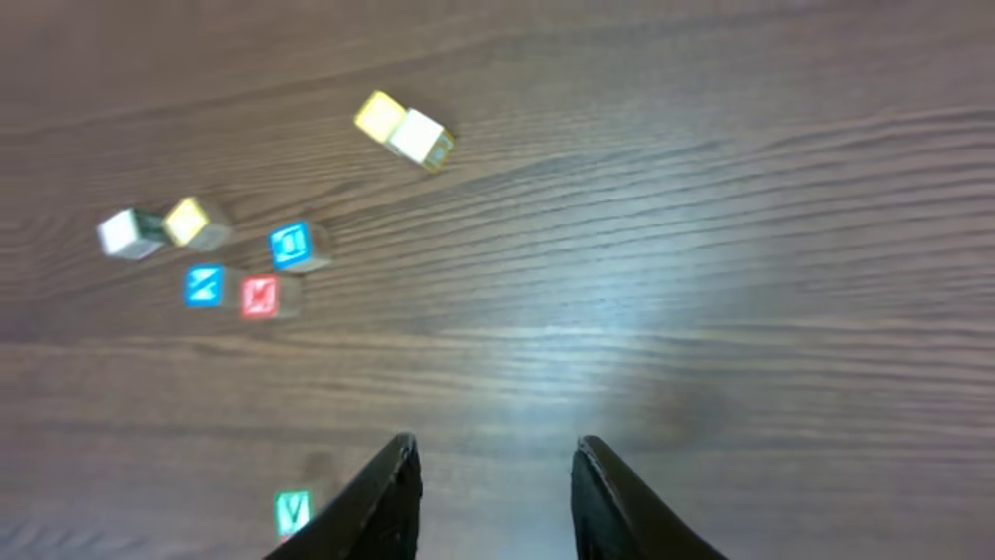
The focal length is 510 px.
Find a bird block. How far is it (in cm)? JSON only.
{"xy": [132, 235], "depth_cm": 41.6}
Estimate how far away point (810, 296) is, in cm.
31.2
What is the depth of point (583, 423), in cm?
33.8
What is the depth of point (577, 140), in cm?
36.1
